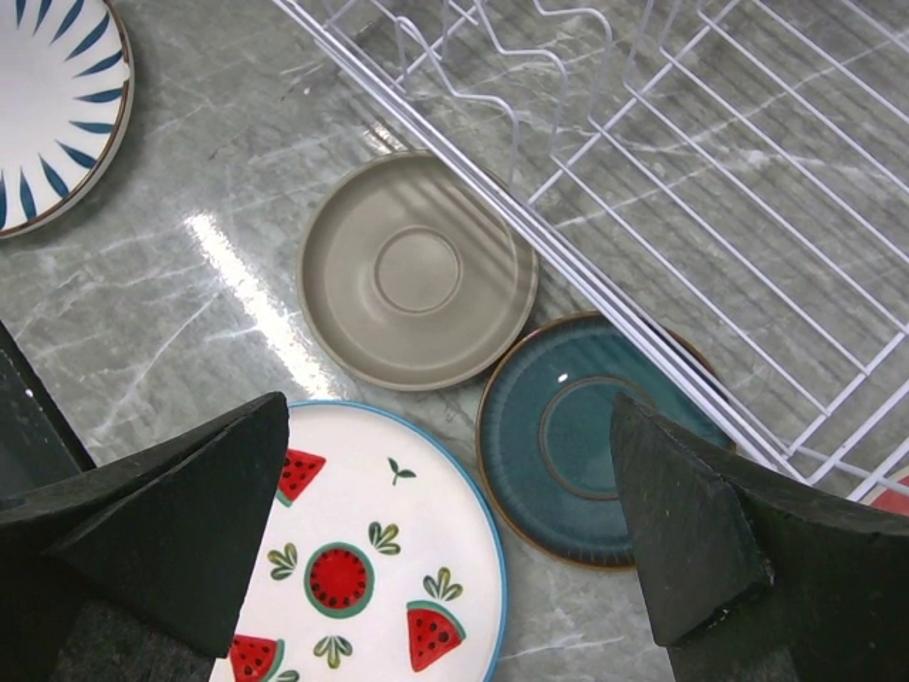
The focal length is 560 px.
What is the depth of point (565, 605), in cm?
31.3
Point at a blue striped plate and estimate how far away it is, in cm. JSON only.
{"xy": [64, 49], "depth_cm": 37.8}
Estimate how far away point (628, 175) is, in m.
0.337
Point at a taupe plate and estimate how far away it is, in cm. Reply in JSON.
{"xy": [418, 283], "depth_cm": 34.2}
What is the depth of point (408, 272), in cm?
34.3
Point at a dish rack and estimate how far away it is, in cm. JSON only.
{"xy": [699, 157], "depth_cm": 33.4}
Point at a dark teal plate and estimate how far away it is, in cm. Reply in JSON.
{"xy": [544, 419], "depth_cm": 32.0}
